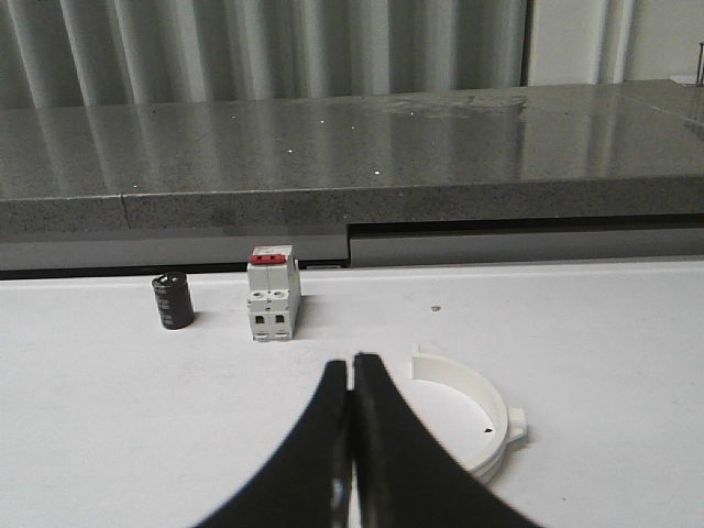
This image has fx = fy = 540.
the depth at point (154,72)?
109.5 centimetres
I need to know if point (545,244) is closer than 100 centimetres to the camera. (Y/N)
Y
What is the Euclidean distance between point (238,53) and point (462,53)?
43.8 centimetres
